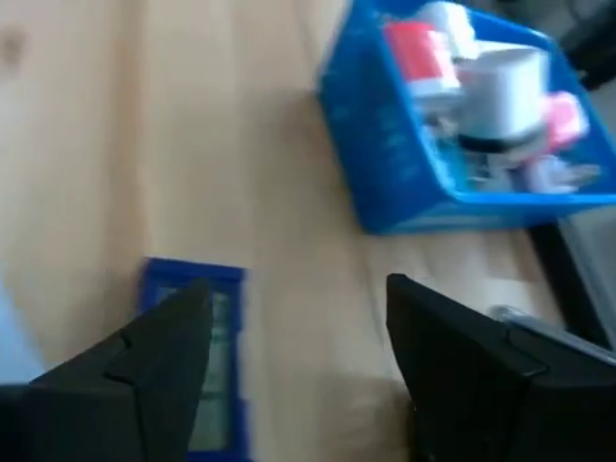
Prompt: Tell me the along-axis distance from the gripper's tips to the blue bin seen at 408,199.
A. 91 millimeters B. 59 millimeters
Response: B. 59 millimeters

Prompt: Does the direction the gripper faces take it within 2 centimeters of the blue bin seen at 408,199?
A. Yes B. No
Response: B. No

